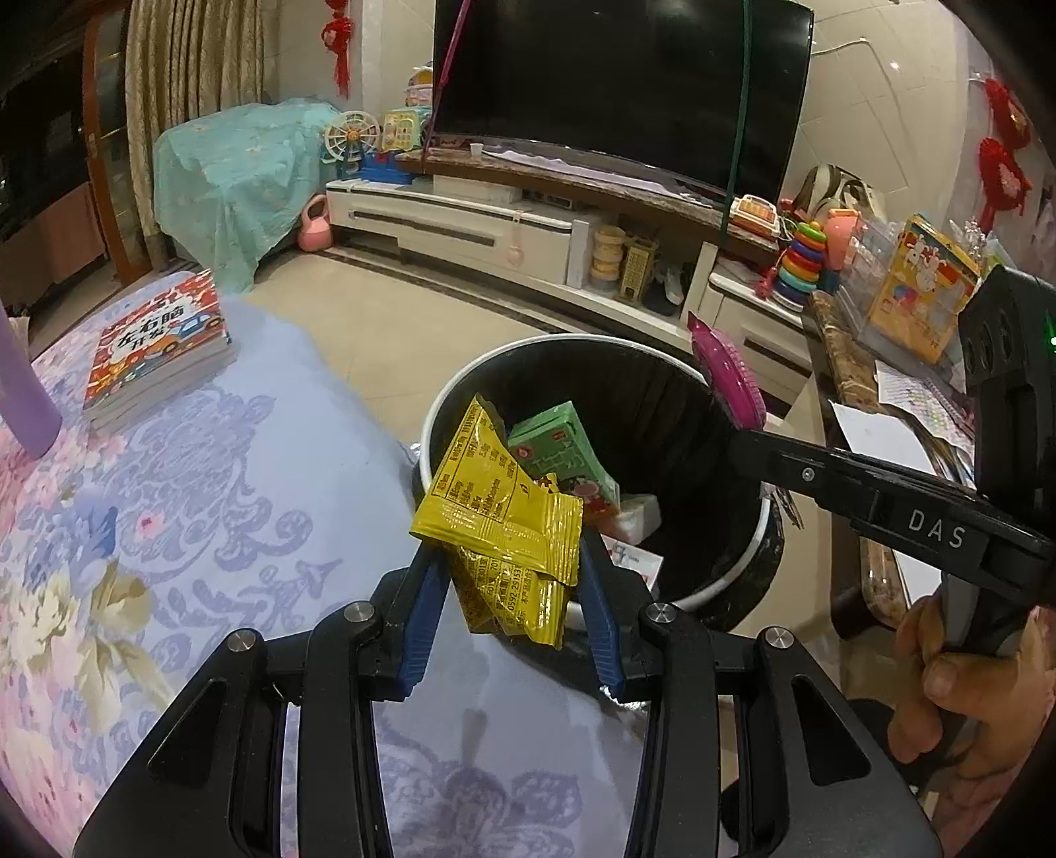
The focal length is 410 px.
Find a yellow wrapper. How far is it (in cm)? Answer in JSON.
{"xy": [511, 534], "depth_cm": 10.3}
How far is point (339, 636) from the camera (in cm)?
6.8
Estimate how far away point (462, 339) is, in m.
1.152
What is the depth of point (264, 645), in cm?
6.6
